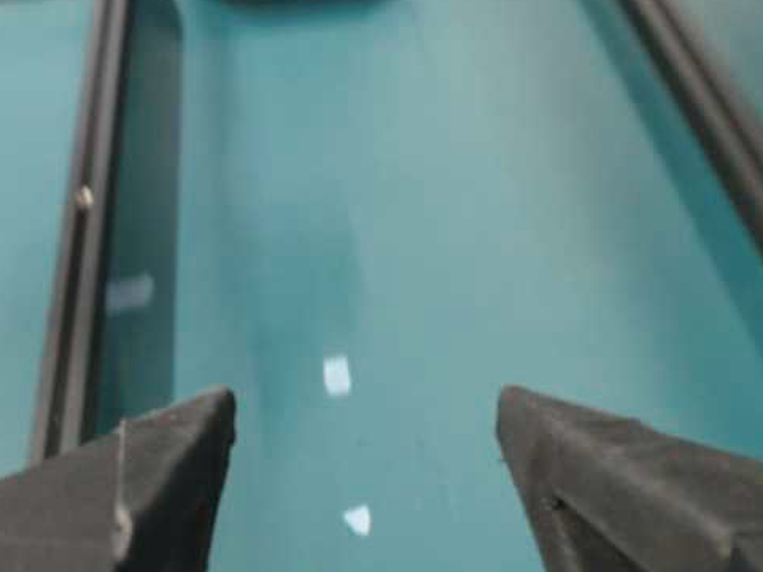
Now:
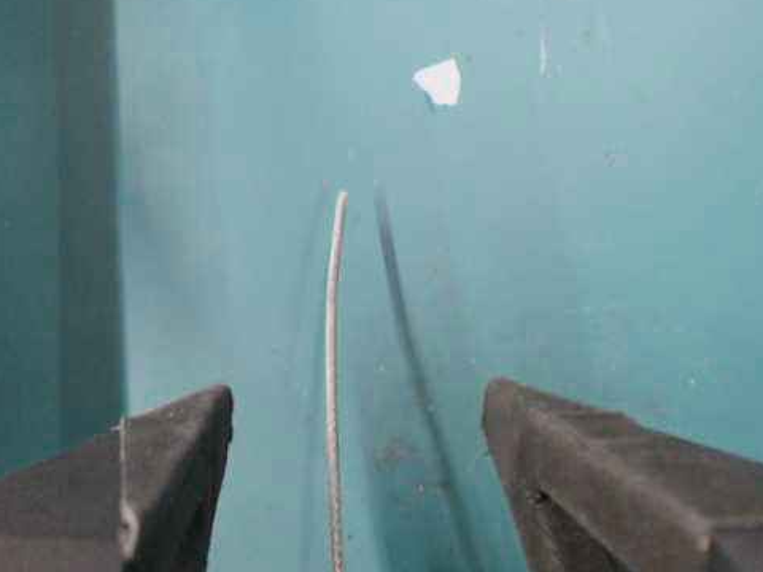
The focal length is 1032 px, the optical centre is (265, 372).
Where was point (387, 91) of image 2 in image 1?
[327, 525]
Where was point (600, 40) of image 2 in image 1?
[449, 502]
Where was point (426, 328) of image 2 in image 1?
out of view
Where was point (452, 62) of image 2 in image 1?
[365, 511]
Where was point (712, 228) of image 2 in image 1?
out of view
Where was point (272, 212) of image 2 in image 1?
out of view
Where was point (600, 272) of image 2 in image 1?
out of view
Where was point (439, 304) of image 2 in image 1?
out of view
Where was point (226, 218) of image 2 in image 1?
out of view
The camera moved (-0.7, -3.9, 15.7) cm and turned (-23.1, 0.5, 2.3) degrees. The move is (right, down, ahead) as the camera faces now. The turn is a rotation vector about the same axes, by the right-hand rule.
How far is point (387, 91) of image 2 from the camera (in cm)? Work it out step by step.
Match in image 1: (327, 525)
Lens distortion: small
Without the rotation = (327, 525) rotated by (23.1, -0.5, -2.3) degrees = (317, 99)
Parallax in x = 317 - 387 = -70 px
Pixels from centre = 317 - 265 = 52 px
Depth = (focal length * move right - pixels from centre * move ahead) / parallax = (1032 * (-0.7) - 52 * 15.7) / (-70) = (-722.4 - 816.4) / (-70) = -1538.8 / (-70) = 22.0 cm
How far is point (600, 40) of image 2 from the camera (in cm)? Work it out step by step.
Match in image 1: (449, 502)
Lens distortion: small
Without the rotation = (449, 502) rotated by (23.1, -0.5, -2.3) degrees = (442, 70)
Parallax in x = 442 - 600 = -158 px
Pixels from centre = 442 - 265 = 177 px
Depth = (focal length * move right - pixels from centre * move ahead) / parallax = (1032 * (-0.7) - 177 * 15.7) / (-158) = (-722.4 - 2778.9) / (-158) = -3501.3 / (-158) = 22.2 cm
